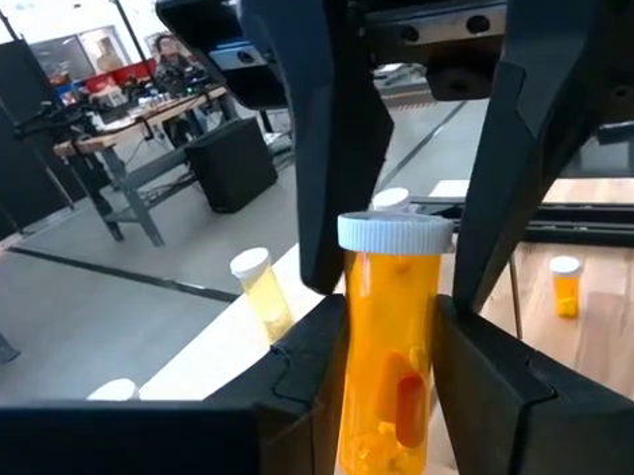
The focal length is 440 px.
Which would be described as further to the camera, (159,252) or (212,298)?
(159,252)

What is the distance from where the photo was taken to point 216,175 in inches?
128.09

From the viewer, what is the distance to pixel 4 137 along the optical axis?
407.3 centimetres

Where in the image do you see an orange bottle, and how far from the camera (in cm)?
(389, 359), 9.4 cm

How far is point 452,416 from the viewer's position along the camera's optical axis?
8.5cm

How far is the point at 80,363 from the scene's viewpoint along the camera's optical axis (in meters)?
2.22

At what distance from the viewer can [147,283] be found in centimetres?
277.9

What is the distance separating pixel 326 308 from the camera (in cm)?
9.5

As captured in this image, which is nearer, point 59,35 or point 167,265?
point 167,265

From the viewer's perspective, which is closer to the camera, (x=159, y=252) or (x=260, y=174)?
(x=159, y=252)

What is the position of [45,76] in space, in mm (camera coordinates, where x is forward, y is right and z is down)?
(4150, -2449, -1463)

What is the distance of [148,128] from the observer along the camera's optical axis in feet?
10.55

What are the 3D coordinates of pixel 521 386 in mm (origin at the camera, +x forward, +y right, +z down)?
(61, 30, 22)

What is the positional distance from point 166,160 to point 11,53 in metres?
1.98

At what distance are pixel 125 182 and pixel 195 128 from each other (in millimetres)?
880

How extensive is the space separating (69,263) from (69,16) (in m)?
2.41

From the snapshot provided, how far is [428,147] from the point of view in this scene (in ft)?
10.72

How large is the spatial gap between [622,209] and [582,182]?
0.411ft
